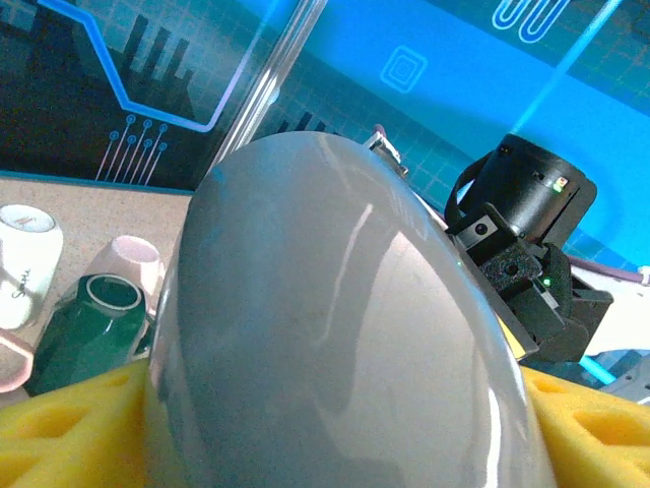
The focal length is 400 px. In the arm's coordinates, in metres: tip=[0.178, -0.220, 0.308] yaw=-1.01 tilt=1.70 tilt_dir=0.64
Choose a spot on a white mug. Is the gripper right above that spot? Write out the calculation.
White mug: at (30, 234)
Spot straight below the gripper: (330, 388)
Error right in the image ≈ -0.206 m
Error up in the image ≈ 0.256 m
Image right, in the arm's axes = (cos(yaw), sin(yaw)) = (cos(-1.01), sin(-1.01)) = (0.532, -0.847)
Image up, in the arm's axes = (-sin(yaw), cos(yaw)) = (0.847, 0.532)
Move = error right · image right + error up · image up = -0.206 · (0.532, -0.847) + 0.256 · (0.847, 0.532) = (0.107, 0.311) m
Target = tip + move = (0.178, -0.220) + (0.107, 0.311) = (0.285, 0.091) m
Distance to move = √(0.107² + 0.311²) = 0.329 m
Lined up (within 0.02 m)? 0.329 ≥ 0.02, so no
